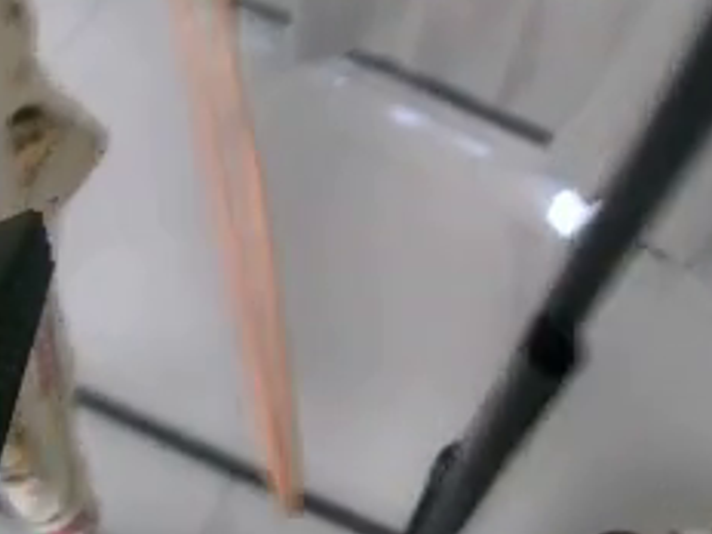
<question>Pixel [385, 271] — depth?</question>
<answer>About 1.21 m.</answer>
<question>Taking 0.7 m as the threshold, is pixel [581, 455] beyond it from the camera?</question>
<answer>Yep.</answer>
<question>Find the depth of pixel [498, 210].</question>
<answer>It's roughly 1.26 m from the lens.</answer>
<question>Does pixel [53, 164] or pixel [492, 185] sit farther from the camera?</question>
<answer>Pixel [492, 185] is farther.</answer>
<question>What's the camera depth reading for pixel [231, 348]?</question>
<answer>Somewhere near 1.15 m.</answer>
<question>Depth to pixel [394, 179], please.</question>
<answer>The camera is 1.26 m from pixel [394, 179].</answer>
